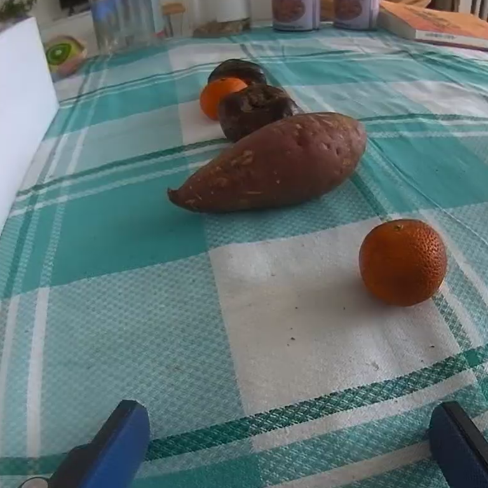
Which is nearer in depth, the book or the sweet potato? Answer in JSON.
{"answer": "sweet potato"}
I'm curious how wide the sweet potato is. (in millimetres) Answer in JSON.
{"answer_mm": 36}
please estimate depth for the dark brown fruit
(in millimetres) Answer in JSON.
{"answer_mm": 206}
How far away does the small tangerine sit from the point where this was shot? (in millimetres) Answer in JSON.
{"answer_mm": 129}
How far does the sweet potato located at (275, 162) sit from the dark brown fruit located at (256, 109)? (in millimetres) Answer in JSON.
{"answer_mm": 72}
